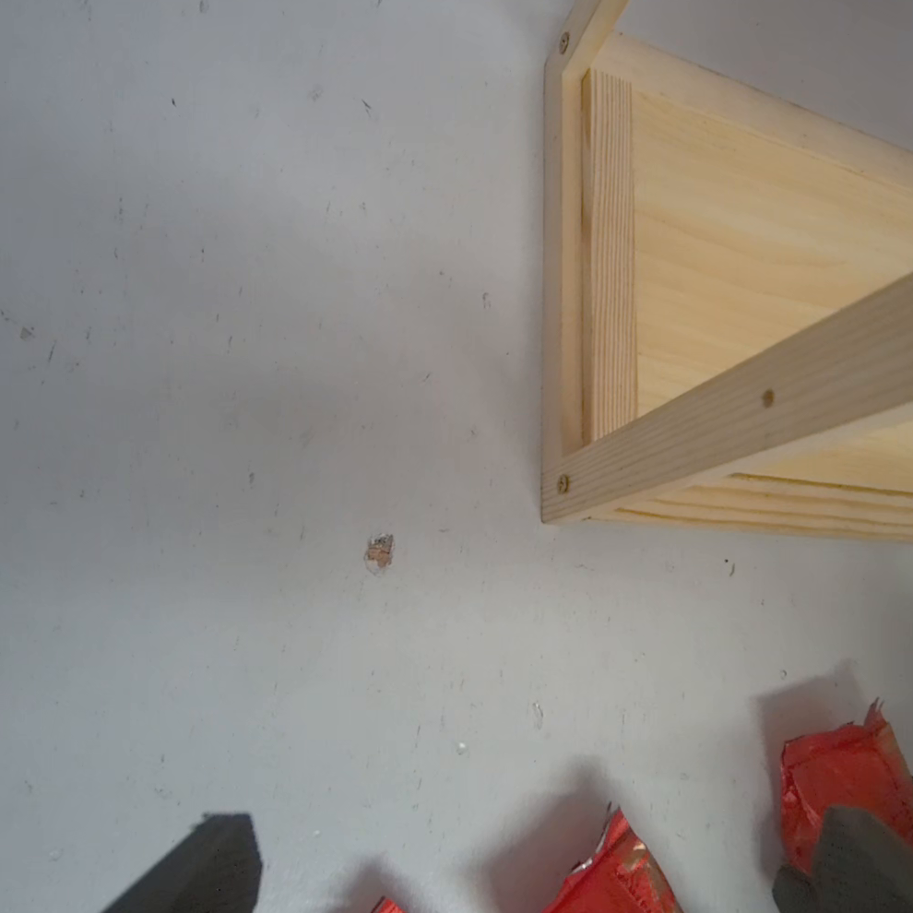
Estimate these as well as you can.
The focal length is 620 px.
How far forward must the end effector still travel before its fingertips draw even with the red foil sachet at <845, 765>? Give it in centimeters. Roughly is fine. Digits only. 11
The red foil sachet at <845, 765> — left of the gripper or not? no
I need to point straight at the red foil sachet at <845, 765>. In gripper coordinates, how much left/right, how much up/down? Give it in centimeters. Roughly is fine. 13 to the right; 12 down
